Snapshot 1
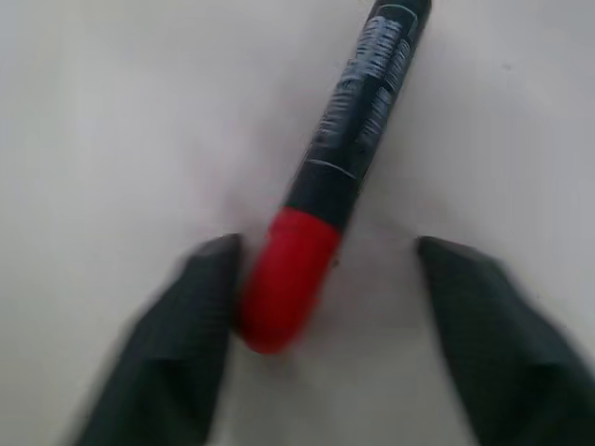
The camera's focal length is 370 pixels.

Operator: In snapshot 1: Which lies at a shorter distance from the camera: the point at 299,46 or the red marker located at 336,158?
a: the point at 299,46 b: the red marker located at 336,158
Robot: b
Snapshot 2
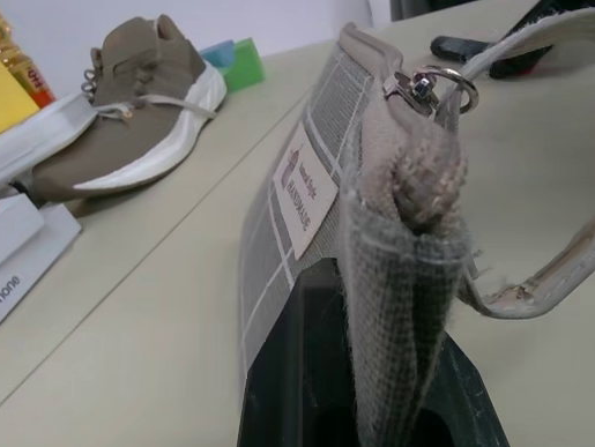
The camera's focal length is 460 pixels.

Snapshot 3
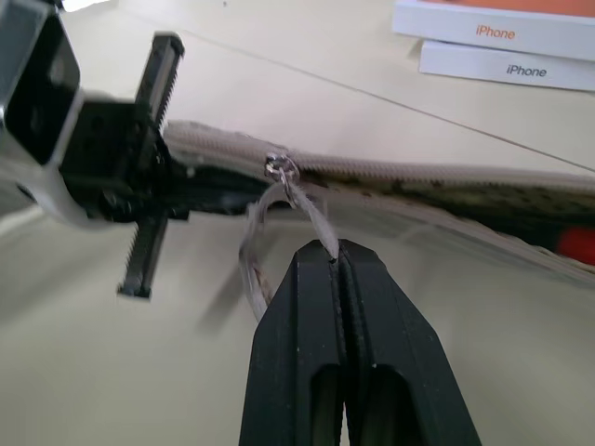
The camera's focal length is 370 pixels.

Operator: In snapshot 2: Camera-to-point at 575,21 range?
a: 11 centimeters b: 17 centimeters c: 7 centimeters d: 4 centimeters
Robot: c
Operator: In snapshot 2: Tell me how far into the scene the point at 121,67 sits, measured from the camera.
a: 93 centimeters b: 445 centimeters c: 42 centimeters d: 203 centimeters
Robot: c
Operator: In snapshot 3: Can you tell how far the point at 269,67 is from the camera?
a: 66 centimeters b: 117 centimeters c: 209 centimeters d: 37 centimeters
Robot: d
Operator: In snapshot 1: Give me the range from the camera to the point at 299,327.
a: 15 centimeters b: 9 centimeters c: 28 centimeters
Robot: b
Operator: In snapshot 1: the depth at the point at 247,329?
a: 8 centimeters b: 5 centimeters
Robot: a
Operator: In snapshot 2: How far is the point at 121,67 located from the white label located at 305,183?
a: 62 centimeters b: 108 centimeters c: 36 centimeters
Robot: c
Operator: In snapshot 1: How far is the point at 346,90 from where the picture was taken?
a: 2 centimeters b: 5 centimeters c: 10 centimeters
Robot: c
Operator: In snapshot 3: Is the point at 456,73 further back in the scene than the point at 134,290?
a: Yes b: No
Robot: a
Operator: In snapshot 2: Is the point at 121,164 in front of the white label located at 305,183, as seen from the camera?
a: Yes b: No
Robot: b
